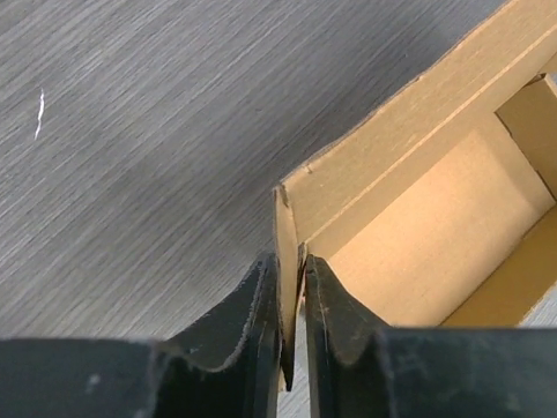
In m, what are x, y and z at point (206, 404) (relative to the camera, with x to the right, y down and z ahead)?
(-0.007, 0.019, 0.044)

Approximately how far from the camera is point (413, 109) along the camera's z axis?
117mm

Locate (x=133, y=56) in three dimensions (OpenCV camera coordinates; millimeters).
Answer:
(-78, -83, 248)

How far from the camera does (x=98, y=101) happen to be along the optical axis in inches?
9.62

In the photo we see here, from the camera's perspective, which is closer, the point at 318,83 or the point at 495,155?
the point at 318,83

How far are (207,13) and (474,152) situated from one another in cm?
18.5

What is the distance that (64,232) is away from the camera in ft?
0.789

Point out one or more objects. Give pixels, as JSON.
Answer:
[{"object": "thin cardboard wall", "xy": [286, 229]}]

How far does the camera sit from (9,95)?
0.236 meters

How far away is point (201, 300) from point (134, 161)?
85 mm

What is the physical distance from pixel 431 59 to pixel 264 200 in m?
0.142

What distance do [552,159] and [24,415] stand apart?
0.316m

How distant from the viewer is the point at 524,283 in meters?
0.268

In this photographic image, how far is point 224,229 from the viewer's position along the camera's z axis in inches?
10.14

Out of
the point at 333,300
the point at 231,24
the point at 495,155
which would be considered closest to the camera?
the point at 333,300

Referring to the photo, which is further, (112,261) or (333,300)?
(112,261)

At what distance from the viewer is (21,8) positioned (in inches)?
9.33

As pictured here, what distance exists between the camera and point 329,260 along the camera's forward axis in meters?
0.265
